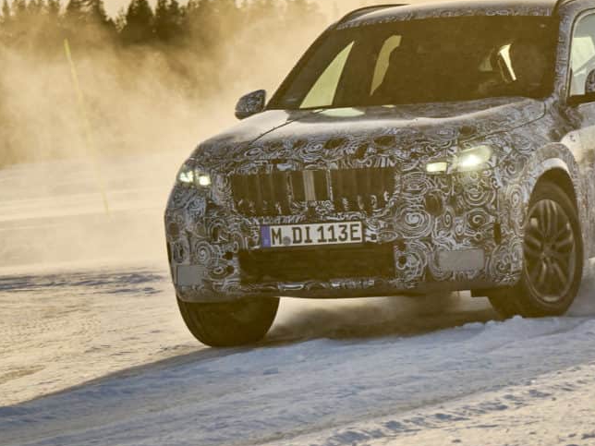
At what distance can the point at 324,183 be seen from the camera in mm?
19965

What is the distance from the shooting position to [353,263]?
19.9 m

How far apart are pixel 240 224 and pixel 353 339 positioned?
0.92 m

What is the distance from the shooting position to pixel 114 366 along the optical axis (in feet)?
67.3

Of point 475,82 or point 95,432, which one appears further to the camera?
point 475,82

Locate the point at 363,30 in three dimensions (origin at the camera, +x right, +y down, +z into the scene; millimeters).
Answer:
(379, -1104, 23260)

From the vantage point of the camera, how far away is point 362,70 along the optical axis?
2275 centimetres

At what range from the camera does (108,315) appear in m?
26.2

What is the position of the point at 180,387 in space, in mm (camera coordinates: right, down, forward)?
(-525, 739, 18266)

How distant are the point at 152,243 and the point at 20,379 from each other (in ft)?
70.7

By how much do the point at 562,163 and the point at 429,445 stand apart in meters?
6.94

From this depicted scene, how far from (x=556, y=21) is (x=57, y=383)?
428 centimetres

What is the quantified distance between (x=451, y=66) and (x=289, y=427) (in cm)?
691

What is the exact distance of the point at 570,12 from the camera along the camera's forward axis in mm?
22512

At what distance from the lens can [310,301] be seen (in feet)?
81.8

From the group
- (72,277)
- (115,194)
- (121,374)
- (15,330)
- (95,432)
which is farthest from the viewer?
(115,194)

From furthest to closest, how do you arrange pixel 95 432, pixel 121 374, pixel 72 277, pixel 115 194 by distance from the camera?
pixel 115 194 > pixel 72 277 > pixel 121 374 > pixel 95 432

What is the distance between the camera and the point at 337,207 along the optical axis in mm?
19904

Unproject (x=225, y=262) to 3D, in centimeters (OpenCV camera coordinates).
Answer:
(-36, 20, 2026)

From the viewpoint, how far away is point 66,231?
50.1m

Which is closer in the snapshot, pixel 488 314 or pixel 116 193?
pixel 488 314

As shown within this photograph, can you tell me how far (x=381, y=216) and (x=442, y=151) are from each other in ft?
1.46

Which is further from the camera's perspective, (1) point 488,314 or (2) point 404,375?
(1) point 488,314
